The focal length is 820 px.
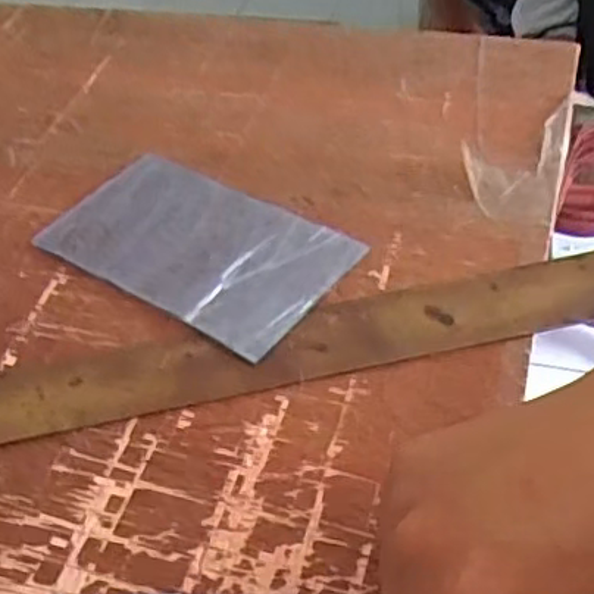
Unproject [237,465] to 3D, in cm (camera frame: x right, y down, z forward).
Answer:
(-2.8, 7.9, 37.7)

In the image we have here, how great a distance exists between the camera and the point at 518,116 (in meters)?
0.575

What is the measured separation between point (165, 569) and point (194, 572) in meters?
0.013

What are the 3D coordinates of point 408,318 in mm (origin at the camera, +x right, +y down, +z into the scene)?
(58, 13, 439)

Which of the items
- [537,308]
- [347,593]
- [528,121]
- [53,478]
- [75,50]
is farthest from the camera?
[75,50]

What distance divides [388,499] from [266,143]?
0.342 m

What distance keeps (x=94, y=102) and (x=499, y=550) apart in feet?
1.558

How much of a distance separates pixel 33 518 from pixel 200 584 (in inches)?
3.39

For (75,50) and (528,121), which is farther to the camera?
(75,50)

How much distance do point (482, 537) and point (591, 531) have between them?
33 mm

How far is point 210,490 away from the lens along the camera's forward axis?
0.367 meters

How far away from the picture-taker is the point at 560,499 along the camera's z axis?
0.824 feet

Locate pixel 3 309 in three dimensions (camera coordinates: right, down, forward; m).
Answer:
(-0.165, 0.008, 0.459)

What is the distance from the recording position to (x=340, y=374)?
41.6 centimetres

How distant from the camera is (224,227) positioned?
0.493 metres

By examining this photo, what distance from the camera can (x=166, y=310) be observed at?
1.466ft

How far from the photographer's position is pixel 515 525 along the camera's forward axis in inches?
9.76

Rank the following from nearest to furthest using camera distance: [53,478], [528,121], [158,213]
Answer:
[53,478], [158,213], [528,121]

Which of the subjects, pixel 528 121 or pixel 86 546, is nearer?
pixel 86 546

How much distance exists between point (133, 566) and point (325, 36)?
1.494 ft

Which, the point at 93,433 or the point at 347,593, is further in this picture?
the point at 93,433

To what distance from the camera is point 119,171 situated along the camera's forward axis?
54.8 cm

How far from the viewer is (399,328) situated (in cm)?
43.5
